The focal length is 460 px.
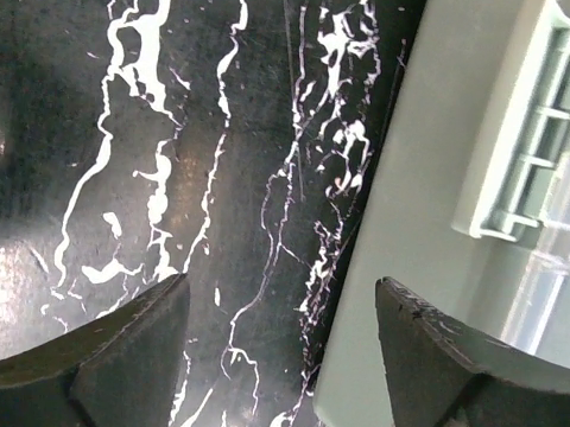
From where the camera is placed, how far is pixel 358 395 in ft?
0.884

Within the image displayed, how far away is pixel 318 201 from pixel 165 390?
15.7 centimetres

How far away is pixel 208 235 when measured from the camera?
0.216m

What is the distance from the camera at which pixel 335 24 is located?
230 mm

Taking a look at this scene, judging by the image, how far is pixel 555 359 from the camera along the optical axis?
0.204 meters

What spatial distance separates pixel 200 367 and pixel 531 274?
0.164m

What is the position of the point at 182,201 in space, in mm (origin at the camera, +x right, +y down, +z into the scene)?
(-45, -5, 202)

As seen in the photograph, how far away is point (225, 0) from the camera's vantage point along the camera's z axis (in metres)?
0.188

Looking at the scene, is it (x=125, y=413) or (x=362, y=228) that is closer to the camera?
(x=125, y=413)

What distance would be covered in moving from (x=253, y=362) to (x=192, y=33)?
0.176 metres

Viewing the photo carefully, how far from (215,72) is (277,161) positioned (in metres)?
0.055

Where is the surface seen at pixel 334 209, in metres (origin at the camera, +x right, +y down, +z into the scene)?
(0.029, -0.002, 0.270)

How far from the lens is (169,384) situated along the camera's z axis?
0.125 meters

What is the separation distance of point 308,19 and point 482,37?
89 mm

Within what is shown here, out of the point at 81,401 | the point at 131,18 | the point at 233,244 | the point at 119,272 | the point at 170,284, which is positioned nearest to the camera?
the point at 81,401

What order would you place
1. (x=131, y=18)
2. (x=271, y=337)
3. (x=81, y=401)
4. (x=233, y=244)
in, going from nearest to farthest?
(x=81, y=401), (x=131, y=18), (x=233, y=244), (x=271, y=337)

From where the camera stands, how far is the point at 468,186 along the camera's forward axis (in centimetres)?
16.6

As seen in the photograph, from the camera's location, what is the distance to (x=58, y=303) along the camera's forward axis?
0.178 meters

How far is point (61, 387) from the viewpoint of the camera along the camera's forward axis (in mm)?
66

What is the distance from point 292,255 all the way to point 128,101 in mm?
124

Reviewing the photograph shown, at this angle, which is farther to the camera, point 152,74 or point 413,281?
point 413,281

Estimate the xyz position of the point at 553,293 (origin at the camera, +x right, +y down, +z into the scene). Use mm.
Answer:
(117, 35, 198)

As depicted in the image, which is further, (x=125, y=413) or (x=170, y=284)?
(x=170, y=284)
